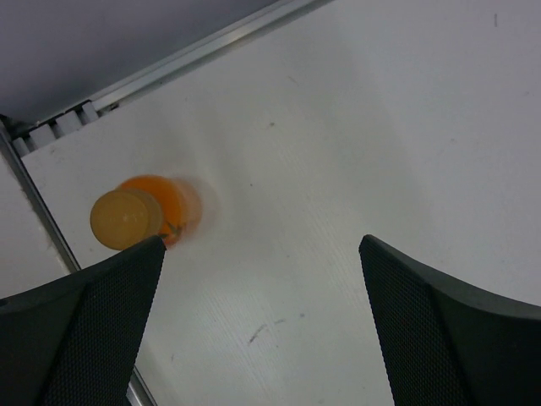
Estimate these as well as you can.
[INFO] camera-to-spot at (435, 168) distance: 13 inches
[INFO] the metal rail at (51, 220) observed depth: 12 inches
